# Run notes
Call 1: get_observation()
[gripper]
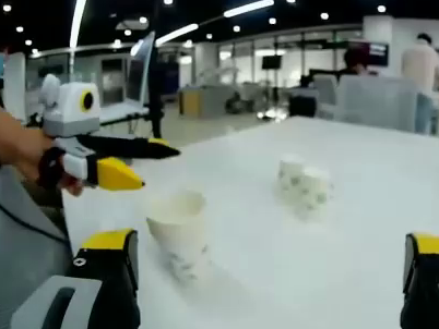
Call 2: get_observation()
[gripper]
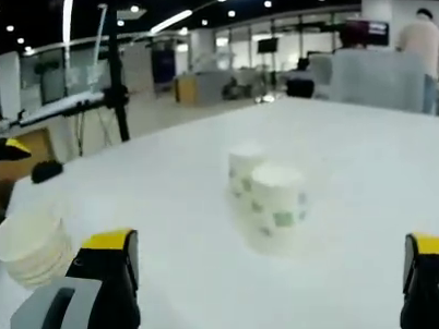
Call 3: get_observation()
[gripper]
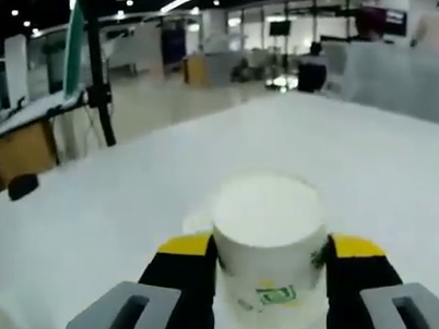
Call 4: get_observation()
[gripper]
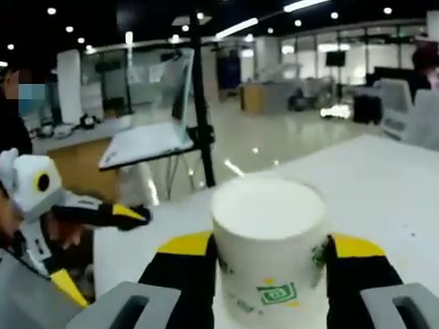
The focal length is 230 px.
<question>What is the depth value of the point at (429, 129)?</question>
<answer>Looks like 0.68 metres.</answer>
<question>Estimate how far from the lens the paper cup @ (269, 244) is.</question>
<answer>Roughly 0.08 metres from the viewpoint.</answer>
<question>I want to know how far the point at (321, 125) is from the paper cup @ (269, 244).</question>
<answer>I'd say 4.60 metres.</answer>
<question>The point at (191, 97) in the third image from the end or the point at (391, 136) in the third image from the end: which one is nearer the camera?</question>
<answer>That would be the point at (391, 136) in the third image from the end.</answer>
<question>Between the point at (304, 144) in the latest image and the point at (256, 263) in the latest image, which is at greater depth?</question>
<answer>I think the point at (304, 144) in the latest image.</answer>
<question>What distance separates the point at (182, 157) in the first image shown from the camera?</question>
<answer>Around 0.72 metres.</answer>
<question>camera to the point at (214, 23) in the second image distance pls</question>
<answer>It's roughly 5.56 metres from the lens.</answer>
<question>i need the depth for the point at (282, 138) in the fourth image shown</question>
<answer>Roughly 3.80 metres.</answer>
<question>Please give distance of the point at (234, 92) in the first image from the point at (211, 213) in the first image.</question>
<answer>Straight line: 5.79 metres.</answer>
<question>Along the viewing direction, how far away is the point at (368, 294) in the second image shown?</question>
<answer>The camera is 0.15 metres from the point at (368, 294) in the second image shown.</answer>
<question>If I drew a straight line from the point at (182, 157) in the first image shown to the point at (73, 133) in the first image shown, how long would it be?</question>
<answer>Approximately 0.49 metres.</answer>
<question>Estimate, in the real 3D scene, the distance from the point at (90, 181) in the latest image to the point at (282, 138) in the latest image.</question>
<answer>Just about 3.08 metres.</answer>
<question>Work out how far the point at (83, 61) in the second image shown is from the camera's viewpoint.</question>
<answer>The point at (83, 61) in the second image shown sits about 5.09 metres away.</answer>
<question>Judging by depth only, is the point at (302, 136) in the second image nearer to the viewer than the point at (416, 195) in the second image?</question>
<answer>Nope.</answer>
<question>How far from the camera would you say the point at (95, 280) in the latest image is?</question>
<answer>Roughly 0.37 metres.</answer>
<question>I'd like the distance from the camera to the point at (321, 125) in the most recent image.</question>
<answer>It's roughly 4.17 metres from the lens.</answer>
